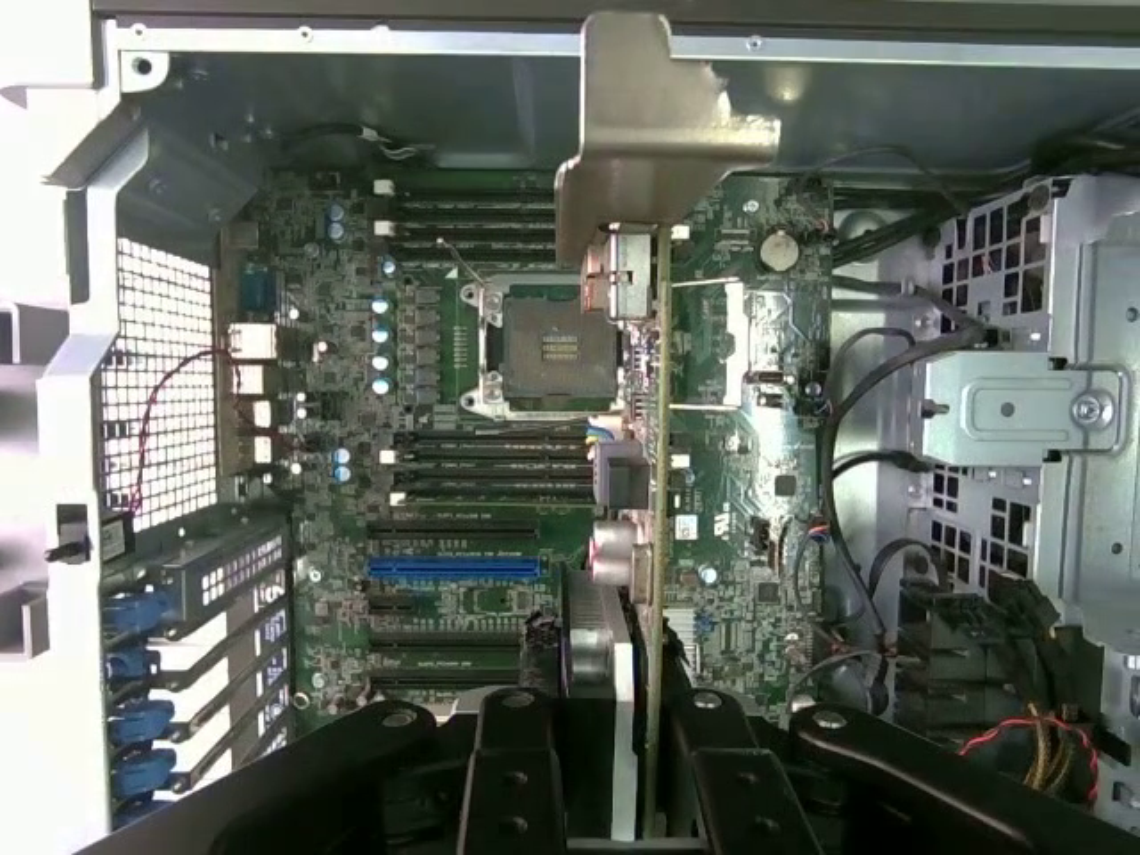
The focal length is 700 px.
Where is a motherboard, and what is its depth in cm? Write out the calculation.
Location: (447, 357)
Edges: (272, 451), (815, 428)
Size in pixels = √((815 − 272)² + (451 − 428)²) = 543 px
Physical size ≈ 28.4 cm
Depth = focal length × physical size ÷ size in pixels = 700 × 28.4 ÷ 543 = 36.6 cm
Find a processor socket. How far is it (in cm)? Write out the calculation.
Location: (538, 341)
Edges: (558, 395), (561, 301)
Size in pixels = √((561 − 558)² + (395 − 301)²) = 94 px
Physical size ≈ 4.9 cm
Depth = focal length × physical size ÷ size in pixels = 700 × 4.9 ÷ 94 = 36.5 cm
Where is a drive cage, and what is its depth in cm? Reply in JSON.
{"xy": [1034, 410], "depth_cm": 29.1}
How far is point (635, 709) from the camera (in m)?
0.12
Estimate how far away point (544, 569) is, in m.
0.37
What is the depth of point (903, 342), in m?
0.38
